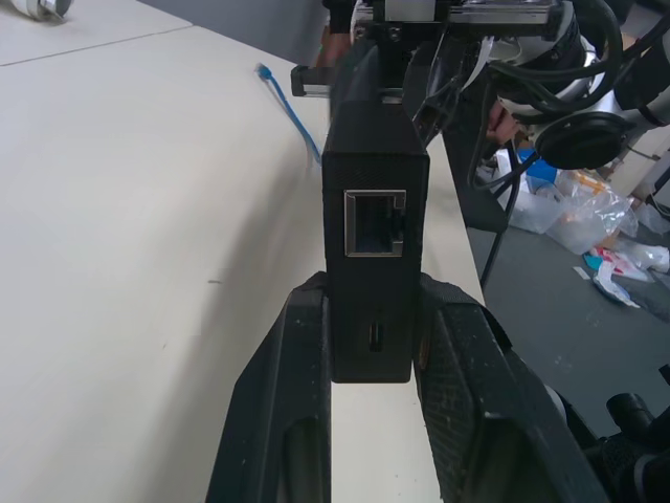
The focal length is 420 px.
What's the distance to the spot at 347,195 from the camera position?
8.3 cm
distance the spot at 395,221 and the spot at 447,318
2.2 cm
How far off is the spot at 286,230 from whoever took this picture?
28.8 cm
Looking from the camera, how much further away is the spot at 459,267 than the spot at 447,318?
29.8 cm
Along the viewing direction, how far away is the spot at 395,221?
8.3 cm
